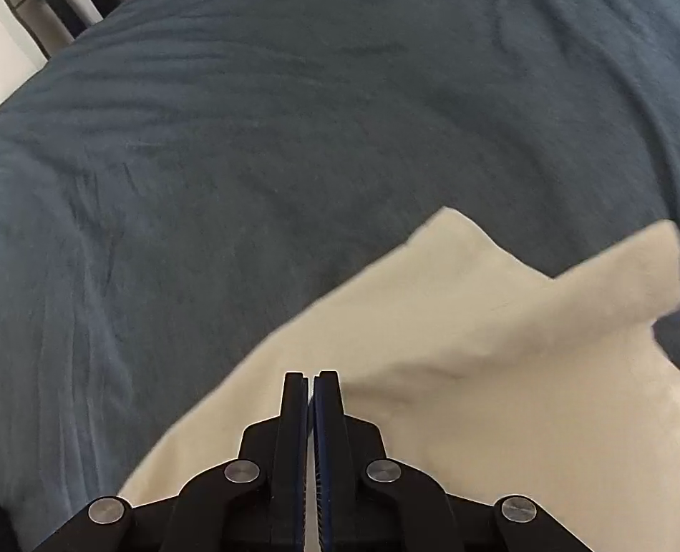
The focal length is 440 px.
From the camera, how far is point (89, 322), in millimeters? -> 365 millimeters
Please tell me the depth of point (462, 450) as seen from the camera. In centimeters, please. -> 21 centimeters
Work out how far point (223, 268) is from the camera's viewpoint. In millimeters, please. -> 343 millimeters
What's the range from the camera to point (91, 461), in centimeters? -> 29 centimeters
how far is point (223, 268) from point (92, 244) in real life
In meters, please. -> 0.19 meters
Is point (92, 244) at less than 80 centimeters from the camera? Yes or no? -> Yes
